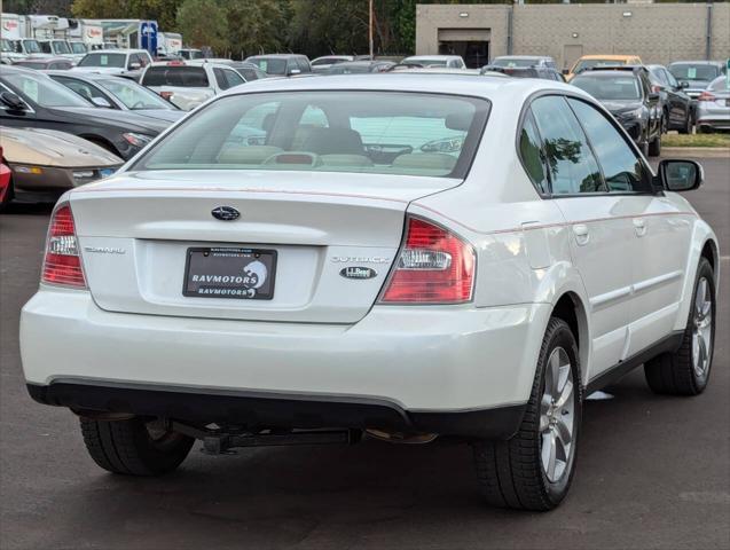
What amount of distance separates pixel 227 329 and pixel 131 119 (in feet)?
43.8

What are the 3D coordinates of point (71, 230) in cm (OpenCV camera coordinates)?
(-106, -16, 496)

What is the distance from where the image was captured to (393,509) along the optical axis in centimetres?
529

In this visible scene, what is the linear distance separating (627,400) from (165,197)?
3371 mm

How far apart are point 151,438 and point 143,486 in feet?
0.65

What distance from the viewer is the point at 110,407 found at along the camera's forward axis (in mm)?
4805

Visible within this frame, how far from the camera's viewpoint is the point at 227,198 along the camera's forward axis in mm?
4668

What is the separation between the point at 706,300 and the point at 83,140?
33.2 ft

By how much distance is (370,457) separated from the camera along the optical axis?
19.9 feet

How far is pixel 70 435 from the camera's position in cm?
637

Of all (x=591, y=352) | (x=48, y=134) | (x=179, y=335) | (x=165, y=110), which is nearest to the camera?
(x=179, y=335)

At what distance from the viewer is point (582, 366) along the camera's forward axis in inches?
219

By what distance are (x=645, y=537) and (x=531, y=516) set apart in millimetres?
457

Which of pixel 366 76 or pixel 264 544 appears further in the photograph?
pixel 366 76

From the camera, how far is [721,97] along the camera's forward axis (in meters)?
30.8

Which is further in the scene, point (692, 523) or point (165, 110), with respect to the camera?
point (165, 110)

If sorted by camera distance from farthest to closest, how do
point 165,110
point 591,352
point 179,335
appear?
point 165,110, point 591,352, point 179,335

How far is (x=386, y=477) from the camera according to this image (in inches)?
226

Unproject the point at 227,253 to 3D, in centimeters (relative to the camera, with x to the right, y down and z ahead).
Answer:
(-47, -7, 467)

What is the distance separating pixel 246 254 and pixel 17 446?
81.8 inches

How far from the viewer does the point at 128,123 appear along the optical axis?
17.3 metres

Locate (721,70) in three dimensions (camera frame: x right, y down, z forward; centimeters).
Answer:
(1130, -648, 4347)
